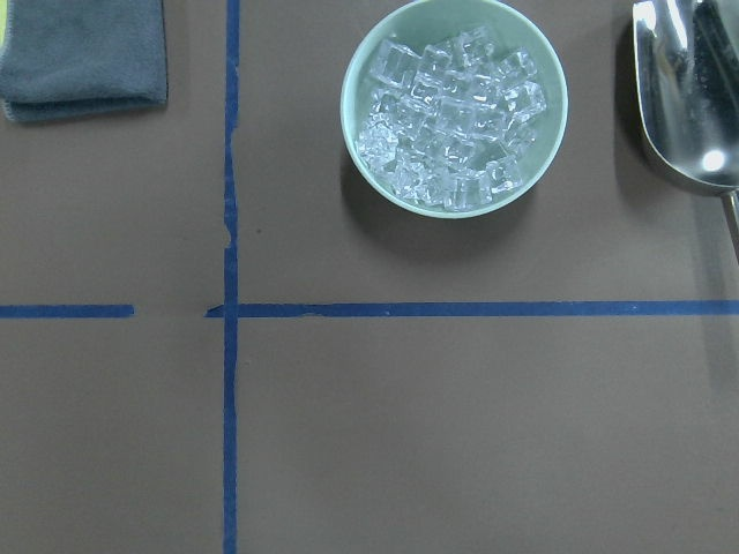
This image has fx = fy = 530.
pixel (661, 241) depth from viewpoint: 36.9 cm
pixel (97, 509) distance from viewpoint: 39.2 cm
pixel (400, 448) depth estimate: 37.9 cm
pixel (527, 338) distance to camera: 37.4 cm
